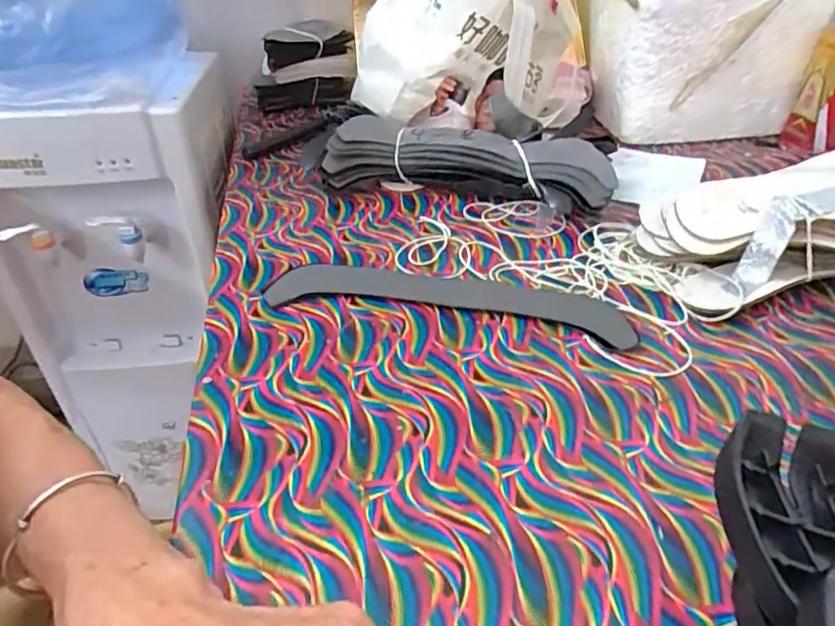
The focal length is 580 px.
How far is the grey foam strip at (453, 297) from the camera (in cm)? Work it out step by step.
Opposite edges: (271, 283), (633, 328)
Real span ≈ 30.6 cm
Apparent span = √((633 - 271)² + (328 - 283)²) = 365 px
Depth = focal length × real span / apparent span = 580 × 30.6 / 365 = 48.6 cm
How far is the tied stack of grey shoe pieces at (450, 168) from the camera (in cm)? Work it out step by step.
Opposite edges: (325, 149), (617, 177)
Real span ≈ 31.5 cm
Apparent span = √((617 - 325)² + (177 - 149)²) = 293 px
Depth = focal length × real span / apparent span = 580 × 31.5 / 293 = 62.4 cm
